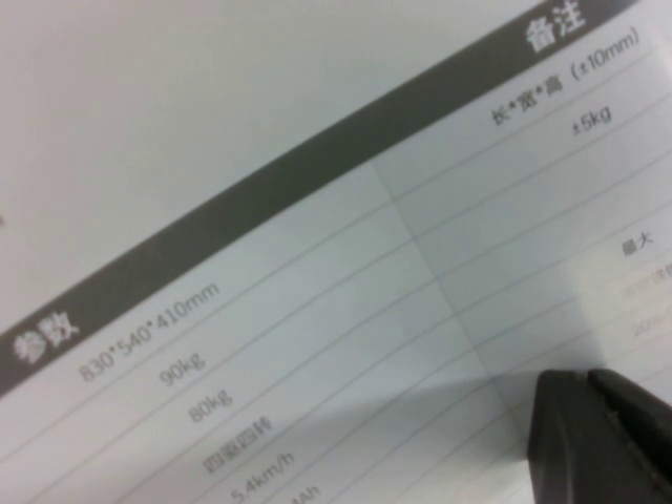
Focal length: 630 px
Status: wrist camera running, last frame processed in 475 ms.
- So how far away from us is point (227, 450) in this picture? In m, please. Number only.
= 0.107
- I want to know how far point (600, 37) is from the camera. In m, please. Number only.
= 0.109
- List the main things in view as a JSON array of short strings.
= ["printed page with a specification table", "dark header band", "black gripper finger"]
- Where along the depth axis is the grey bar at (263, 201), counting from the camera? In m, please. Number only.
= 0.103
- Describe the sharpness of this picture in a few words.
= Slightly soft and blurry
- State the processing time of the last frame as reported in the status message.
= 475 ms
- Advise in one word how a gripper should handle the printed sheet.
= Gently
